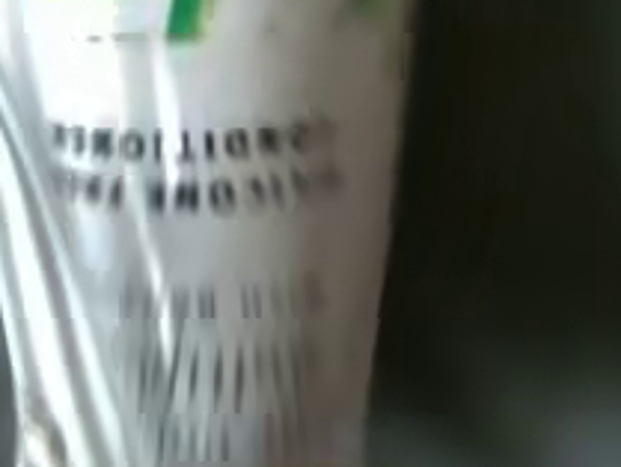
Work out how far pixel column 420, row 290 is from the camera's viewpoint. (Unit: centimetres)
12.2 cm
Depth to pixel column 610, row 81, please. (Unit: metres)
0.107 m
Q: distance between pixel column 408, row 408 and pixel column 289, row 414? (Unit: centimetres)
4.6 cm
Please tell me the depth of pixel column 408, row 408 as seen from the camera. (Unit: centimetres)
13.0 cm
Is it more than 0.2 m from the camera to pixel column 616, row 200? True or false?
False
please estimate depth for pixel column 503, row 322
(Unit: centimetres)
12.1 cm
